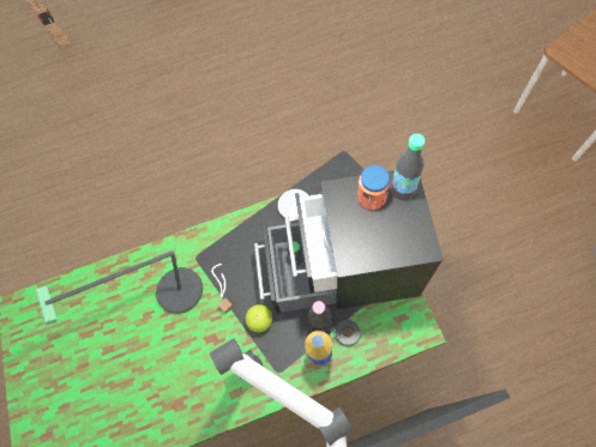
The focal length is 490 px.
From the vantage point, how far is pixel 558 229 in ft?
7.618

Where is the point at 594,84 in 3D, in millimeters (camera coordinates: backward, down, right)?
(-2079, -595, 1268)

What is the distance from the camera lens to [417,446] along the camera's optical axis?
201.5 centimetres

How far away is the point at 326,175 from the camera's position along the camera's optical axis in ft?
5.354

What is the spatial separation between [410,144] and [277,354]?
0.733m

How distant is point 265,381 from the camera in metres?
1.022

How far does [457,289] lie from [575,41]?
123.4 cm

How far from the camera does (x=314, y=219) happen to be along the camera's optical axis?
138.4cm

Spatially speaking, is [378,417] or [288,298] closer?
[288,298]

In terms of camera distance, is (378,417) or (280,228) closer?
(280,228)

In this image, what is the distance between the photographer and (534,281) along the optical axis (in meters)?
2.237

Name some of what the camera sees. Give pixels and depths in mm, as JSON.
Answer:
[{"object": "bottle", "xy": [319, 318], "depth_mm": 1273}, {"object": "jar", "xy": [373, 187], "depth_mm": 1115}]

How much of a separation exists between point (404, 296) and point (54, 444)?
104.8 centimetres

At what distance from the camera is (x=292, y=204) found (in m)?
1.595

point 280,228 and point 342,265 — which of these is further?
point 280,228

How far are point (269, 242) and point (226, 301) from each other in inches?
8.77

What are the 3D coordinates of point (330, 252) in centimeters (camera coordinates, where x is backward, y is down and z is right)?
(-134.4, 7.8, 8.8)

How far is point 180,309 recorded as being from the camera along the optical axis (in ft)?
4.830
